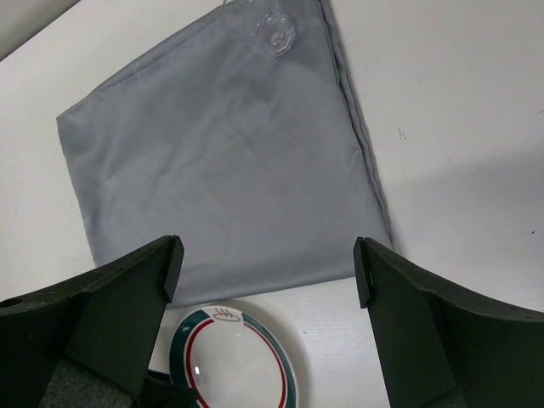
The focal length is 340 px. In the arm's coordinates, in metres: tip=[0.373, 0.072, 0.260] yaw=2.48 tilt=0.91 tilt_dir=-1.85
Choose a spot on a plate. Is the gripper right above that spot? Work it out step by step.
Plate: at (225, 356)
Where the gripper would land: (369, 210)
Error right in the image ≈ -0.193 m
Error up in the image ≈ -0.210 m
Image right, in the arm's axes = (cos(yaw), sin(yaw)) = (cos(2.48), sin(2.48)) = (-0.789, 0.614)
Image up, in the arm's axes = (-sin(yaw), cos(yaw)) = (-0.614, -0.789)
Move = error right · image right + error up · image up = -0.193 · (-0.789, 0.614) + (-0.210) · (-0.614, -0.789) = (0.281, 0.047) m
New position = tip + move = (0.373, 0.072) + (0.281, 0.047) = (0.654, 0.119) m
Length of the move = √(0.281² + 0.047²) = 0.285 m
Lined up (within 0.02 m)? 0.285 ≥ 0.02, so no
